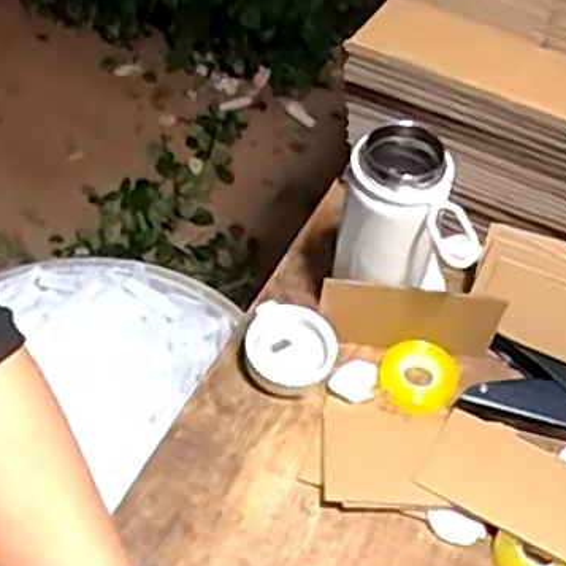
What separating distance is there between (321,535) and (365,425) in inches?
3.83

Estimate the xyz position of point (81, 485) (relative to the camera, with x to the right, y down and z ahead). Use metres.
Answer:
(-0.093, 0.094, 0.435)

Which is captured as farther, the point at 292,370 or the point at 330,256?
the point at 330,256

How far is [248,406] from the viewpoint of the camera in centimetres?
71.5

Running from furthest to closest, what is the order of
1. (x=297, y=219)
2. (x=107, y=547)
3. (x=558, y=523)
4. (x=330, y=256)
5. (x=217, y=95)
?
(x=217, y=95) > (x=297, y=219) > (x=330, y=256) > (x=558, y=523) > (x=107, y=547)

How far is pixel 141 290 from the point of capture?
132.2 centimetres

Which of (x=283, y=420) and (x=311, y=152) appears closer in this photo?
(x=283, y=420)

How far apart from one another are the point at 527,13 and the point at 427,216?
0.721 feet

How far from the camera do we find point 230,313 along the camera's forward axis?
130.9 cm

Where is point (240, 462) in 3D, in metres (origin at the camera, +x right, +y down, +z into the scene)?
(-0.031, 0.130, 0.678)

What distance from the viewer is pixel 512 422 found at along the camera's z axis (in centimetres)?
70.5

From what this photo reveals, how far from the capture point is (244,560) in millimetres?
632

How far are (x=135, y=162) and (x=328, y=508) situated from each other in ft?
4.91

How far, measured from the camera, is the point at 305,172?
208.4cm

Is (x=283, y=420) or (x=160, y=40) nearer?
(x=283, y=420)

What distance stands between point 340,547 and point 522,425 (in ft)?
0.56

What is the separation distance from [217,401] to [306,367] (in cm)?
7.3

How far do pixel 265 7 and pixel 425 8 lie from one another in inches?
57.80

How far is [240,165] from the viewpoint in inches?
82.32

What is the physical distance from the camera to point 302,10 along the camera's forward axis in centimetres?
216.4

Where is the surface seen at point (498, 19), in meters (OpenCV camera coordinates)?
(0.172, -0.210, 0.752)

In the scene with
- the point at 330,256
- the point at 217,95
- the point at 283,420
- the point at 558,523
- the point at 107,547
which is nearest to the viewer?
the point at 107,547

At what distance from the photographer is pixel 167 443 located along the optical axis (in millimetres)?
687
